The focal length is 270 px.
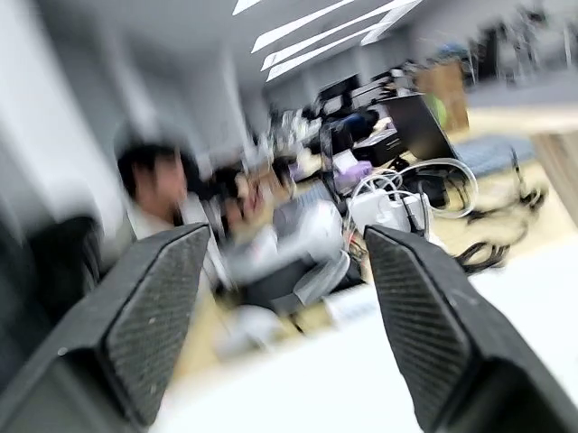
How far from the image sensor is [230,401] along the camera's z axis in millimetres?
369

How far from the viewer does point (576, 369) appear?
0.232m

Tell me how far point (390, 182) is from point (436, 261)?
18.50 inches

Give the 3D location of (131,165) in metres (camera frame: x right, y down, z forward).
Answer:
(-0.491, -0.182, 0.868)

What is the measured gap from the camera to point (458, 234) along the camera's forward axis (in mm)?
491

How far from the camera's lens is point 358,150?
1136 millimetres

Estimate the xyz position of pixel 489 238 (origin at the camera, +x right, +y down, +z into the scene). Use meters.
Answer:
(0.328, 0.025, 0.446)

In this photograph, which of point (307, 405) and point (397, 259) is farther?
point (307, 405)

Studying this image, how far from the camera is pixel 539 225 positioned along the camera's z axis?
42.6cm

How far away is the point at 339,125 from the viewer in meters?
1.044

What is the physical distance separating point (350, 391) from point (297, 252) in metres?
0.244

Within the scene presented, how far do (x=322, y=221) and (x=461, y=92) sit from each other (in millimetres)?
960

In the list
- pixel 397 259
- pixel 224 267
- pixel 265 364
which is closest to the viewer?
pixel 397 259

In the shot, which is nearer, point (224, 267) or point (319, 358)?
point (319, 358)

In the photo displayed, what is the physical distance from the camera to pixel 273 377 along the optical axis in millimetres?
370

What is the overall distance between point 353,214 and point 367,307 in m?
0.214

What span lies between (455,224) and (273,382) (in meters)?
0.429

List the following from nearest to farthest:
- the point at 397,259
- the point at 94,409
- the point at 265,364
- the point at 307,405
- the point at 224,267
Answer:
the point at 94,409, the point at 397,259, the point at 307,405, the point at 265,364, the point at 224,267

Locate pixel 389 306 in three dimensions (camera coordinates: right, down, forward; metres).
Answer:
(0.031, 0.025, 0.082)

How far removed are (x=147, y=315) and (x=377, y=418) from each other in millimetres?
294

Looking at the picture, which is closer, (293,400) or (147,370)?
(147,370)

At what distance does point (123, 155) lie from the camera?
859mm

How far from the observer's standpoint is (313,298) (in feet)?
1.523
